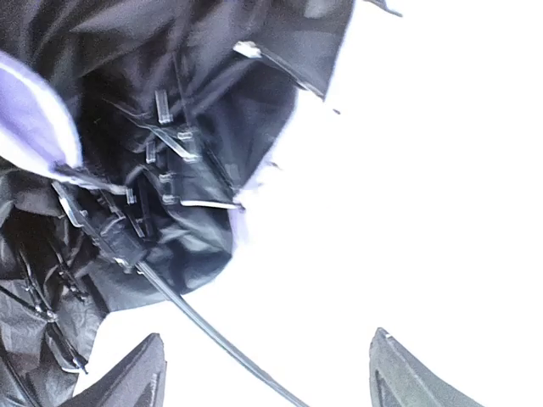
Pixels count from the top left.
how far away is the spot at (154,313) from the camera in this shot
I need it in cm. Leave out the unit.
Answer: 17.2
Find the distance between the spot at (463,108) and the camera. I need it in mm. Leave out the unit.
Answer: 156
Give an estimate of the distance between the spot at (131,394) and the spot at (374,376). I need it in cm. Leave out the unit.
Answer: 7.9
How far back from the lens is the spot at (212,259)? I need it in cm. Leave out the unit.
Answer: 16.8
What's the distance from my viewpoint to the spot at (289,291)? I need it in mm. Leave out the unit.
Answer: 164
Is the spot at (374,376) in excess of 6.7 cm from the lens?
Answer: Yes.
